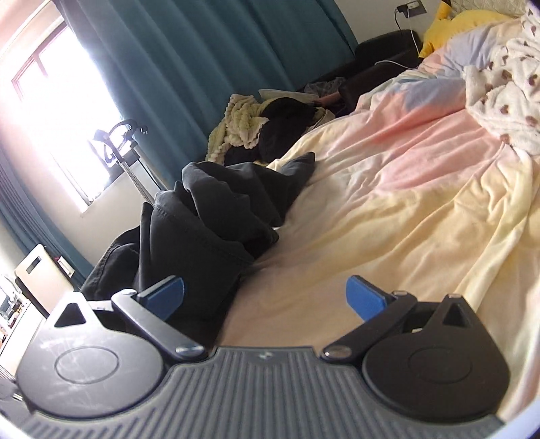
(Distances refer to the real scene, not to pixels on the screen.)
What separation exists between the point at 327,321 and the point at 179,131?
4.996 ft

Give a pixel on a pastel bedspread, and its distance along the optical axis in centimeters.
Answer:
(421,188), 27.5 centimeters

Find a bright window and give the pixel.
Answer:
(64, 111)

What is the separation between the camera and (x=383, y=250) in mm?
246

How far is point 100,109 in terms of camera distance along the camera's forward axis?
4.504 ft

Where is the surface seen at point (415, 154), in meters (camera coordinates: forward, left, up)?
(0.330, -0.231, 0.097)

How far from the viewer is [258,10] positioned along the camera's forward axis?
4.079 feet

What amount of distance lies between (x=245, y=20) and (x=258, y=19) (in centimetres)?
10.1

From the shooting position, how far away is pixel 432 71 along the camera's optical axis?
50.4 cm

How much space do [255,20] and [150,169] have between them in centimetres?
117.5

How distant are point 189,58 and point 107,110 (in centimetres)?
68.2

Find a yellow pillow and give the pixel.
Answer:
(449, 26)

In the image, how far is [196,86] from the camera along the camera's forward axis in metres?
1.379

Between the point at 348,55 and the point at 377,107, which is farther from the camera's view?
the point at 348,55

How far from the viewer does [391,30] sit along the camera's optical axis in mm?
1118

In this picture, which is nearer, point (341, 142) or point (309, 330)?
point (309, 330)

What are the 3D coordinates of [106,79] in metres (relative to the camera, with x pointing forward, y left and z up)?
(1.169, 1.003, 0.867)

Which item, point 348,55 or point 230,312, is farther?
point 348,55

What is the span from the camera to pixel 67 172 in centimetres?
148.2

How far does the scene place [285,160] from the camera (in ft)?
1.811
